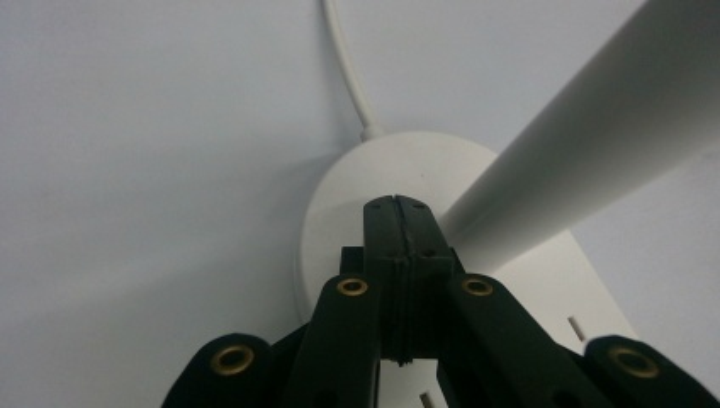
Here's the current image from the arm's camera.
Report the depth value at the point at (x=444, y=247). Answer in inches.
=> 3.1
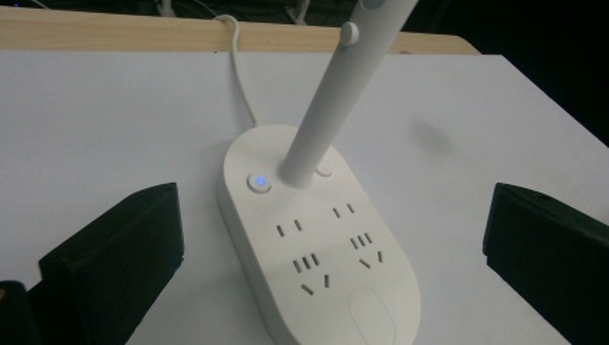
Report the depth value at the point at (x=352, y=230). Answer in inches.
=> 8.3
